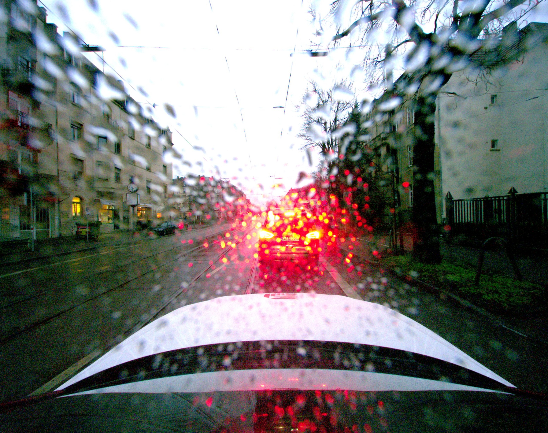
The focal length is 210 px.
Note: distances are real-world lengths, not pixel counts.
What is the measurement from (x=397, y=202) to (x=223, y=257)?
651 centimetres

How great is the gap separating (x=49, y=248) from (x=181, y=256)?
8.69 m

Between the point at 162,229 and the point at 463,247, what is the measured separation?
23383 mm

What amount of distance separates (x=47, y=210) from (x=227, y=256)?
18803mm

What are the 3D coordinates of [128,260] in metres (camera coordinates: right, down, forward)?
(-5.49, 1.65, 7.54)

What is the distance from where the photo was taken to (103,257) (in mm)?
8679

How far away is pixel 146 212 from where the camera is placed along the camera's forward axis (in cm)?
2991

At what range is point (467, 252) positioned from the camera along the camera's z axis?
747 centimetres

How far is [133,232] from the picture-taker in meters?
23.4

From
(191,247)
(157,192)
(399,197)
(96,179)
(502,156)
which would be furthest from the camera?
(157,192)

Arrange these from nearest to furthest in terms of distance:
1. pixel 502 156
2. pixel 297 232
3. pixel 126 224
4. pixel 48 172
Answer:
pixel 297 232 < pixel 48 172 < pixel 502 156 < pixel 126 224

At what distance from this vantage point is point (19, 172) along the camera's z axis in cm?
1481

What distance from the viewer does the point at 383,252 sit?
810cm

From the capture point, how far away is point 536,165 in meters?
15.5

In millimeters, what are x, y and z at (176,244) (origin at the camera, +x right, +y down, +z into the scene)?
(-5887, 1694, 11895)

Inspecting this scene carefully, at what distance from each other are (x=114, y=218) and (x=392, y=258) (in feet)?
94.6

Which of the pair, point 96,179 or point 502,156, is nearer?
point 502,156

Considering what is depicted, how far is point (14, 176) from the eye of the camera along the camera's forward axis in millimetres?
13704

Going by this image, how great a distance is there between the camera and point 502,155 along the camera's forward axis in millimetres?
17693

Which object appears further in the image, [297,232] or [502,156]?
[502,156]

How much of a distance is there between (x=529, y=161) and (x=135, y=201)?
3397cm

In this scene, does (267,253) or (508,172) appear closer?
(267,253)

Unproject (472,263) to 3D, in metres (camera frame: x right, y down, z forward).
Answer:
(5.17, 1.27, 5.43)
